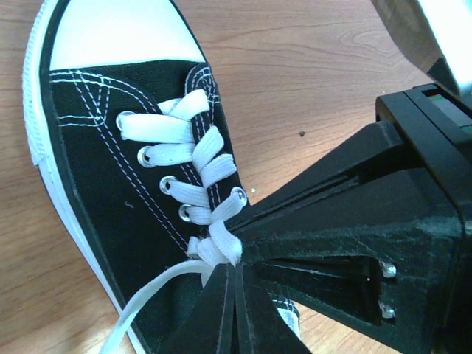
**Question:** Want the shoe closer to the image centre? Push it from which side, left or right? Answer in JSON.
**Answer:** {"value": "left"}

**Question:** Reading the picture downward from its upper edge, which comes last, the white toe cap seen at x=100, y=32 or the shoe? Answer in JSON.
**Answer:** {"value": "the shoe"}

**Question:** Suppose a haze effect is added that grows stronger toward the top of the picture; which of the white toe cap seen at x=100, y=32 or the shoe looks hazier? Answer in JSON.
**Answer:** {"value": "the white toe cap"}

